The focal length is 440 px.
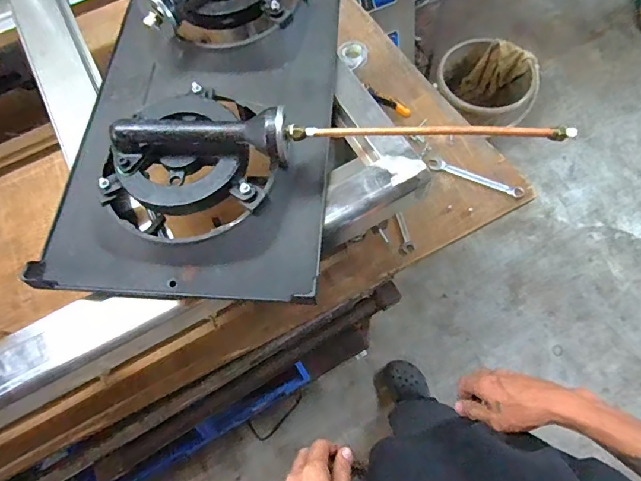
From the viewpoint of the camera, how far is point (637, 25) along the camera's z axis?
1.806 metres

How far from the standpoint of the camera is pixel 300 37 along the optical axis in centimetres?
55.8

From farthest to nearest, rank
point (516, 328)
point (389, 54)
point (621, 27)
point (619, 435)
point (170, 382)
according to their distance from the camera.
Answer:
1. point (621, 27)
2. point (516, 328)
3. point (389, 54)
4. point (170, 382)
5. point (619, 435)

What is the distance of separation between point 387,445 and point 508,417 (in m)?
0.166

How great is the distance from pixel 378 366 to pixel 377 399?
0.101m

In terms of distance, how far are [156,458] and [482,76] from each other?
1.601 metres

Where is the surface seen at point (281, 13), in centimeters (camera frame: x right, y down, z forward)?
(-4.8, -27.6, 53.8)

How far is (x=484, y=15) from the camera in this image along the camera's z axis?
179.6 centimetres

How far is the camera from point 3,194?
0.859m

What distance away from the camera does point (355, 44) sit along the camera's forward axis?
3.058 ft

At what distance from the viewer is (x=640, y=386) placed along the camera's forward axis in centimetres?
132.0

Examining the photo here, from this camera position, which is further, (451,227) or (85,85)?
(451,227)

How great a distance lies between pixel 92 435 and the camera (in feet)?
2.288

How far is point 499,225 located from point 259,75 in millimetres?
1217

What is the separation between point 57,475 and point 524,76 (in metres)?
1.609

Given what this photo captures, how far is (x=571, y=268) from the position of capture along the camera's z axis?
1.463 metres

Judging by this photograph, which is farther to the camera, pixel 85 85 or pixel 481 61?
pixel 481 61

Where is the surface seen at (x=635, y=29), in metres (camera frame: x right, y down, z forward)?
(1.277, -0.854, 1.792)

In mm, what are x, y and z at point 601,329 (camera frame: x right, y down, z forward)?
(875, 276, 1375)

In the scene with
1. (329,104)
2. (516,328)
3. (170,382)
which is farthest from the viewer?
(516,328)

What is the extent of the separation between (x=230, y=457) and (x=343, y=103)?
113.9 centimetres

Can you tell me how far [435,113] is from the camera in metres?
0.870

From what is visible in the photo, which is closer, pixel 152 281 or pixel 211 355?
pixel 152 281
